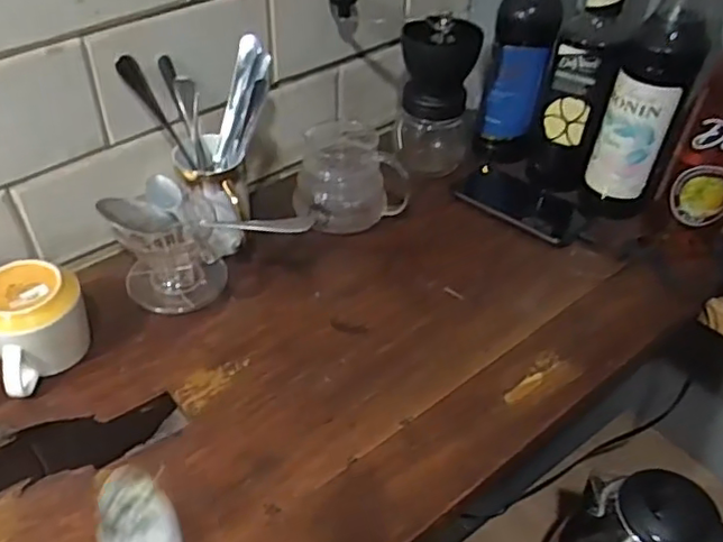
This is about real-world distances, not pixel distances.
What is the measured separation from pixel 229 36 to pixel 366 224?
0.225 meters

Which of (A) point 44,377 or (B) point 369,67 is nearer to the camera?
(A) point 44,377

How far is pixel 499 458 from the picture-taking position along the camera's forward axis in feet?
1.714

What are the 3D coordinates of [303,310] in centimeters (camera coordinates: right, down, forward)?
(-5.7, 4.2, 63.2)

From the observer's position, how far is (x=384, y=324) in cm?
62.0

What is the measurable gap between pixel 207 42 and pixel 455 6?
359 mm

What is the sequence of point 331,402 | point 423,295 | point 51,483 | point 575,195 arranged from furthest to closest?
point 575,195
point 423,295
point 331,402
point 51,483

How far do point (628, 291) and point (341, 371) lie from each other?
0.311m

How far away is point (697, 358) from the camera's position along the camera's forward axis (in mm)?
817

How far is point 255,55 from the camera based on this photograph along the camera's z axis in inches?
25.54

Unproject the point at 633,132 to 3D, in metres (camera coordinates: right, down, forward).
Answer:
(0.268, -0.129, 0.695)

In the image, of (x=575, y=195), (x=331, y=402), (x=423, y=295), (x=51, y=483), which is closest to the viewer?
(x=51, y=483)

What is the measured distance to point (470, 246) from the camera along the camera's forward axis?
0.709 meters

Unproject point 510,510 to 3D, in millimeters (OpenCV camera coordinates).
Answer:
(182, 296, 776)

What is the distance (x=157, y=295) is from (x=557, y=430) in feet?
1.944

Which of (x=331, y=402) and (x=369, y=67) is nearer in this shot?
(x=331, y=402)

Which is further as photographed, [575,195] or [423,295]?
[575,195]

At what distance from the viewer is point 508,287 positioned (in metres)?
0.665

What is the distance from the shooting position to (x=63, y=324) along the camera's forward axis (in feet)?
1.791

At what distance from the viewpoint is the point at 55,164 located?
607 mm

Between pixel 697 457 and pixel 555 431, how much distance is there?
181mm

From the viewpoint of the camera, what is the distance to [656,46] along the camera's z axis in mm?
672

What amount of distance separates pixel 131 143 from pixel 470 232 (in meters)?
0.358
